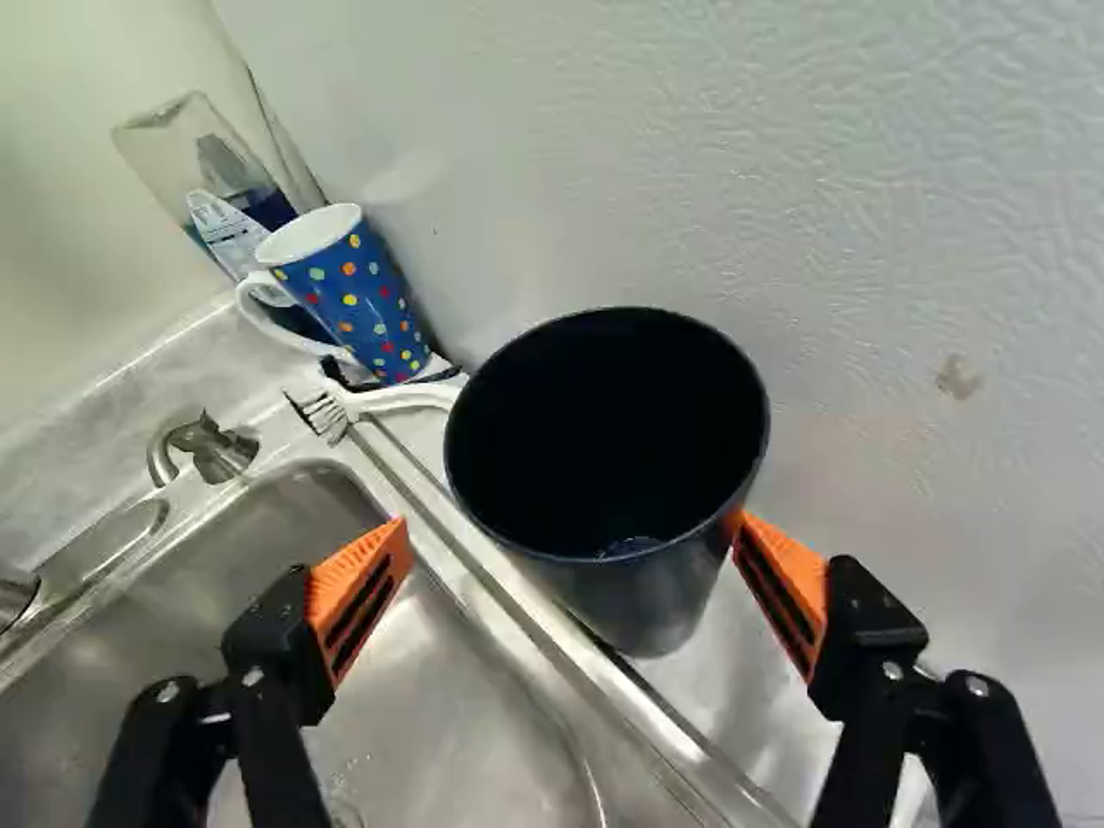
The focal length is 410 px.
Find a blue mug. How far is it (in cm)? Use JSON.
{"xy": [323, 257], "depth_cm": 29.9}
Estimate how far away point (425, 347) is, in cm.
41.4
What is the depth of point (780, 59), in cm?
8.4
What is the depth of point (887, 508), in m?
0.143
